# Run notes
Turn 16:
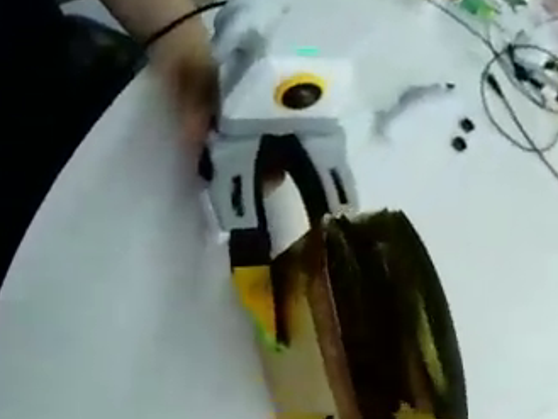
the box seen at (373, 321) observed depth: 0.121 meters
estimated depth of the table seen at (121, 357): 0.226 meters
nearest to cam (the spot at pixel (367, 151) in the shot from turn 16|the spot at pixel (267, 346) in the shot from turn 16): the spot at pixel (267, 346) in the shot from turn 16
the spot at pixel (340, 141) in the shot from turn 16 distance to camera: 0.238 meters
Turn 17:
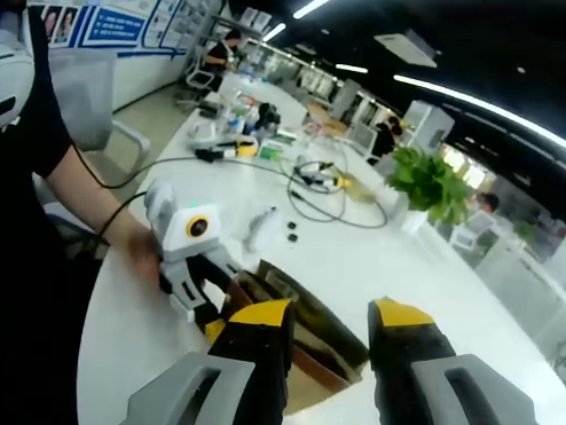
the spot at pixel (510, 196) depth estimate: 3.491 meters
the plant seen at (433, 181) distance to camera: 0.694 meters
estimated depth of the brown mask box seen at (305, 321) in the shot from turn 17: 0.170 meters
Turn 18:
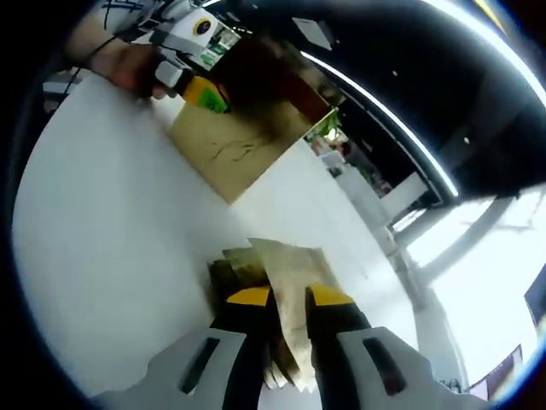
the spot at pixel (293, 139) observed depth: 0.163 meters
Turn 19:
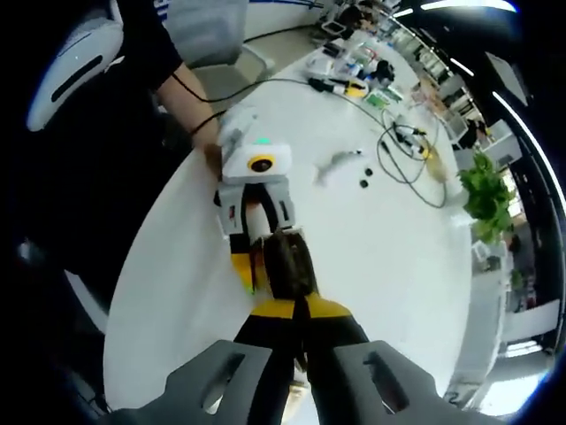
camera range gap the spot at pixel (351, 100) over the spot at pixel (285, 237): 0.421 meters
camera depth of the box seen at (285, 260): 0.128 meters
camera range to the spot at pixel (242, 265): 0.192 meters
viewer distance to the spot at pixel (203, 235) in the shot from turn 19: 0.261 meters
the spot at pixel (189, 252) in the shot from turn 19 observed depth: 0.244 meters
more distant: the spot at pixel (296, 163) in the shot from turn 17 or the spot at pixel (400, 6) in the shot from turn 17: the spot at pixel (400, 6) in the shot from turn 17
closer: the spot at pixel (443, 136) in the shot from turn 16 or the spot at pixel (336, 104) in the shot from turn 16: the spot at pixel (336, 104) in the shot from turn 16
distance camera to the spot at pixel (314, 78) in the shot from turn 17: 5.407 meters
